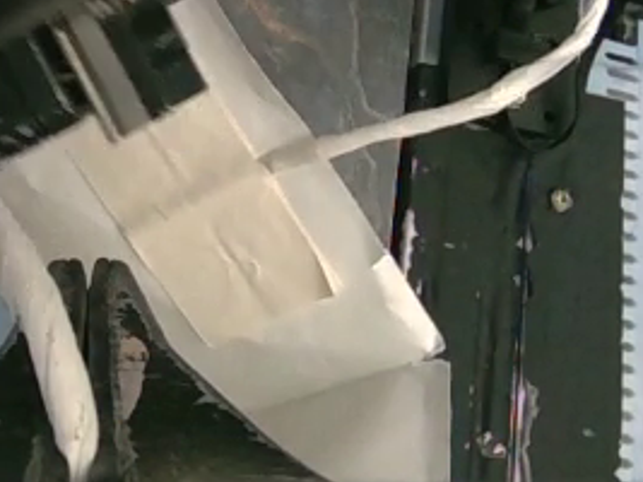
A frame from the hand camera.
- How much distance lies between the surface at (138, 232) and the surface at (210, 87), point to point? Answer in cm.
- ~4.3 cm
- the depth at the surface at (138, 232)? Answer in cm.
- Around 25.7 cm.
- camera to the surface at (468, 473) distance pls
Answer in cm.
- 49.5 cm.
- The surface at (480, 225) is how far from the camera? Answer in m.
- It's about 0.526 m away.
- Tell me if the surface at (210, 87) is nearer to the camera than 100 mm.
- no
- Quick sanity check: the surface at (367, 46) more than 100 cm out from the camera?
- no
